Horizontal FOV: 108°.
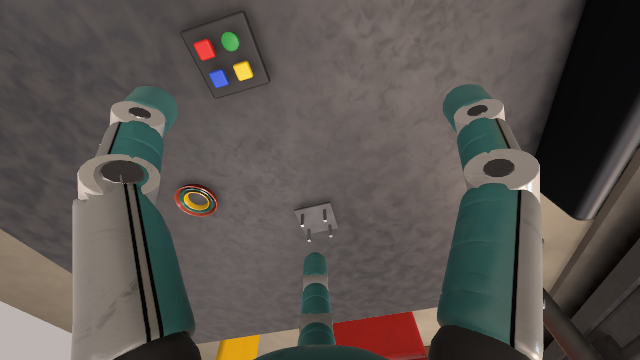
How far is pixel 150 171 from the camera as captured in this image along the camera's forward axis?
70mm

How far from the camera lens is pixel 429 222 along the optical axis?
0.675 metres

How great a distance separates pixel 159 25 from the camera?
1.241 ft

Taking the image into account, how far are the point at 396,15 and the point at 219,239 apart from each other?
684 mm

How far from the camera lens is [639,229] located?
2139 mm

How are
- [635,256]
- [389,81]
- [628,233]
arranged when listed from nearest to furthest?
1. [389,81]
2. [635,256]
3. [628,233]

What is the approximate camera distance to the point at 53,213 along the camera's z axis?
0.608 meters

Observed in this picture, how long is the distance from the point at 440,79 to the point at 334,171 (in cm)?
28.3

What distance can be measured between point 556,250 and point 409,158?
119.24 inches

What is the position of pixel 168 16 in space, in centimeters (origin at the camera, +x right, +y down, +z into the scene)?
(-24.1, -26.0, 37.2)

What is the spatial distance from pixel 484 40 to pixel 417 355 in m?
2.145

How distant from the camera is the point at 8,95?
0.434 metres

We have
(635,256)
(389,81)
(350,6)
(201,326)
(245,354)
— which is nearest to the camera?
(350,6)

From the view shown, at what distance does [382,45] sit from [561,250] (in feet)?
10.764

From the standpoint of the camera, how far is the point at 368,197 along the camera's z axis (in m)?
0.611

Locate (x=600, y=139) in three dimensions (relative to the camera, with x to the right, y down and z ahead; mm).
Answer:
(488, -71, 407)

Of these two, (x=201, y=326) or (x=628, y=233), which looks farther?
(x=628, y=233)

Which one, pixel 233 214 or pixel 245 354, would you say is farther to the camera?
pixel 245 354

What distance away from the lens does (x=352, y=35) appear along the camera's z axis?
1.297ft

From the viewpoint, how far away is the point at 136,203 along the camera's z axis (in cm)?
6.0

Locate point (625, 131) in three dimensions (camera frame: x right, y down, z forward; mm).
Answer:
(487, -77, 372)

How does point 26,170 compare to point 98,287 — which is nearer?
point 98,287

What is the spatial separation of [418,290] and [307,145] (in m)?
0.751
